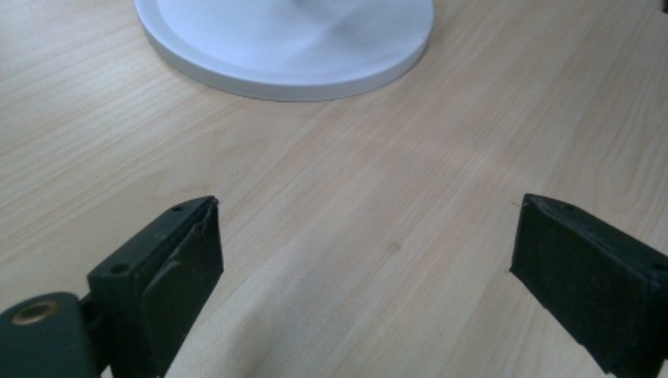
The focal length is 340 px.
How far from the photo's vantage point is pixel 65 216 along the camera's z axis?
15.2 cm

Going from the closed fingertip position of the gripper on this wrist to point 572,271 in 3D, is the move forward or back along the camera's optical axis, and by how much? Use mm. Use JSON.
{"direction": "back", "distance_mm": 38}

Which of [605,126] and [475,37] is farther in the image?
[475,37]

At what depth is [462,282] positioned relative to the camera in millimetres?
153

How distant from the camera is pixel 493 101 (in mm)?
220

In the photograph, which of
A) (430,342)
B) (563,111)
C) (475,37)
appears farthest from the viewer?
(475,37)

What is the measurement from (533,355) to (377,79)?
16.2cm

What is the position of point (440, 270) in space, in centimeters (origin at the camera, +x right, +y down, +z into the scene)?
(4.8, 3.7, 15.5)

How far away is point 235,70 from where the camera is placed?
0.637 ft

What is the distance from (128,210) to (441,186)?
15.3cm

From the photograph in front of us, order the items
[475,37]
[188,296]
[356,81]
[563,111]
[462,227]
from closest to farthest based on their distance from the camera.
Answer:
[188,296] → [462,227] → [356,81] → [563,111] → [475,37]

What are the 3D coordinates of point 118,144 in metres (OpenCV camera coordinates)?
(-0.111, -0.023, 0.175)

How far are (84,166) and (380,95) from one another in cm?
16.5

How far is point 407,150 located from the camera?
191 mm

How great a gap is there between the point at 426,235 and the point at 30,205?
0.596 ft

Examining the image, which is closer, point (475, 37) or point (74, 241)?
point (74, 241)

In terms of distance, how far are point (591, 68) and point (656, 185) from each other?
103mm

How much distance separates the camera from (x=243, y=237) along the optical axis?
0.155 meters

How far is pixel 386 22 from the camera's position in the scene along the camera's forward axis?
0.773ft

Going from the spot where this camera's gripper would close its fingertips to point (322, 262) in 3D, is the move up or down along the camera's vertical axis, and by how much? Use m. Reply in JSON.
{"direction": "down", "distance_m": 0.025}

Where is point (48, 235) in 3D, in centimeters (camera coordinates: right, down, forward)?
(-12.4, 2.0, 14.7)

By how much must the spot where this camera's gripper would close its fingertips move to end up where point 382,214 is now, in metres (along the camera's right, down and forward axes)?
(0.014, 0.005, 0.054)

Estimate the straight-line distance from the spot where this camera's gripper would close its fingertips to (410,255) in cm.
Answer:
5.6

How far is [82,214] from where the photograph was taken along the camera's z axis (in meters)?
0.153

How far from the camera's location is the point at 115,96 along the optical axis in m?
0.191

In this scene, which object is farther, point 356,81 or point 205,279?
point 356,81

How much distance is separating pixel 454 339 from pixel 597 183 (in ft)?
0.425
